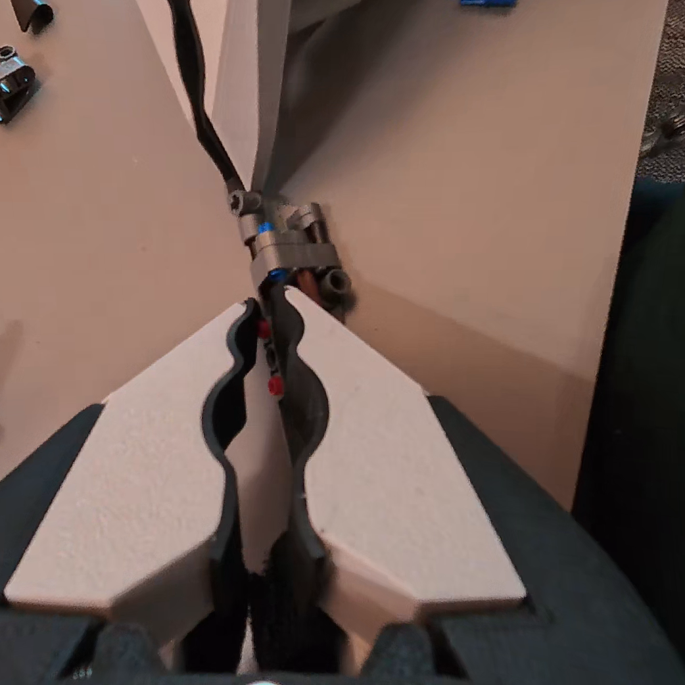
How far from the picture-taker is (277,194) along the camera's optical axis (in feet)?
0.54

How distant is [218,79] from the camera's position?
0.436 feet

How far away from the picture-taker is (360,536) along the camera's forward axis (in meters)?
0.07

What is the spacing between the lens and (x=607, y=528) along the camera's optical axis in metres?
0.13

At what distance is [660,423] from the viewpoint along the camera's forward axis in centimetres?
12.1

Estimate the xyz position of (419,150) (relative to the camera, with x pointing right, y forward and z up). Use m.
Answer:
(0.020, 0.163, 0.057)

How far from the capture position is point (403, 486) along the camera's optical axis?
8.0 cm

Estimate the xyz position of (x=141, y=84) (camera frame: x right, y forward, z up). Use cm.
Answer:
(-7.5, 18.5, 9.4)

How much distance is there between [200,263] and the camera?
16.4cm

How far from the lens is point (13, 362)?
0.17 meters

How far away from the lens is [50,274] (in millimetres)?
171
